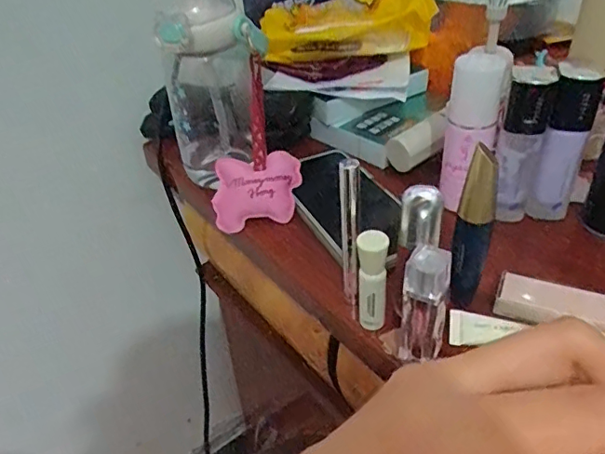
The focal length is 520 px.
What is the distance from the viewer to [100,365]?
0.750 meters

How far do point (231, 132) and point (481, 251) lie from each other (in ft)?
0.843

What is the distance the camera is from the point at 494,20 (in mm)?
471

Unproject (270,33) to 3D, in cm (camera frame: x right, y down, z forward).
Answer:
(-3.7, -22.3, 60.4)

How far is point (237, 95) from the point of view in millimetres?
458

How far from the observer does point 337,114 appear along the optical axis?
1.712ft

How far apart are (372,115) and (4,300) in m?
0.492

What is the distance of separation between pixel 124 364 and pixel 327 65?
0.515m

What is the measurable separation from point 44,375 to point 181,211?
352 millimetres

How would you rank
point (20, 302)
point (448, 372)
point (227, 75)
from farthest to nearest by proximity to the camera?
point (20, 302) > point (227, 75) > point (448, 372)

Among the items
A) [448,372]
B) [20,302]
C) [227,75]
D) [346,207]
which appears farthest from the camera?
[20,302]

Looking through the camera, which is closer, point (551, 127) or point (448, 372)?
point (448, 372)

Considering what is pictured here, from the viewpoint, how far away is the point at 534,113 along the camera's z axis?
380 millimetres

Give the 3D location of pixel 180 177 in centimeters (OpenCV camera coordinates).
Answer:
(-12.1, -4.9, 51.6)

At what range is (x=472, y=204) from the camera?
0.312 m

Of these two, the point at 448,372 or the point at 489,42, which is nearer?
the point at 448,372

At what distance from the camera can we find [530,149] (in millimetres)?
397

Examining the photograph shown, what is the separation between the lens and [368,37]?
551mm

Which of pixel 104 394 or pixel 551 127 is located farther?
pixel 104 394

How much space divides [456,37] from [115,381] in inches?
25.87

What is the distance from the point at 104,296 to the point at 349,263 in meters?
0.456

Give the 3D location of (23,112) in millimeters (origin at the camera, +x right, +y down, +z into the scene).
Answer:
(-211, -87, 396)

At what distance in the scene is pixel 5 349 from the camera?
675 mm
